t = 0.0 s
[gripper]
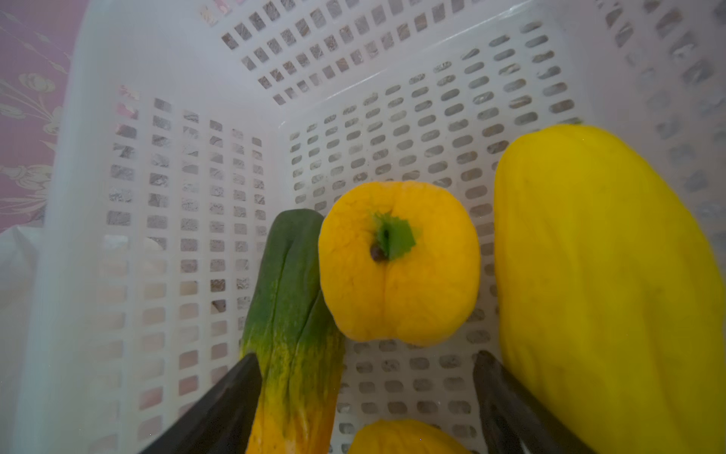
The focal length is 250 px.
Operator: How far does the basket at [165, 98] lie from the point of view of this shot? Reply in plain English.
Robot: In this image, the depth of the basket at [165, 98] is roughly 137 mm.
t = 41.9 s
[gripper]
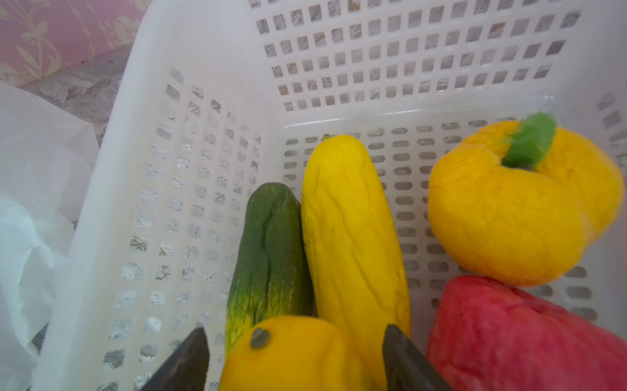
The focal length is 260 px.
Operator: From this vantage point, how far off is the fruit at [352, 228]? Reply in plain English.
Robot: Measured from the camera, the fruit at [352, 228] is 118 mm away.
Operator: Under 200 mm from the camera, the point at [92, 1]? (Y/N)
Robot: N
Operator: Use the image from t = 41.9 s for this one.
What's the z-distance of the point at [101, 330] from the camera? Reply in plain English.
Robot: The picture puts the point at [101, 330] at a depth of 108 mm.
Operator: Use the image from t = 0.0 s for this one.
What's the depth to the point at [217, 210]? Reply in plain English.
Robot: Measured from the camera, the point at [217, 210] is 148 mm away.
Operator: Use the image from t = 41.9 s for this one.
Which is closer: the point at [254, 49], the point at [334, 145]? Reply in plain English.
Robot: For the point at [254, 49] versus the point at [334, 145], closer to the camera is the point at [334, 145].
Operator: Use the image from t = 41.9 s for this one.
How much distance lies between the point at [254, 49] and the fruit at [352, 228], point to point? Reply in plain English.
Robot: The distance from the point at [254, 49] to the fruit at [352, 228] is 118 mm.
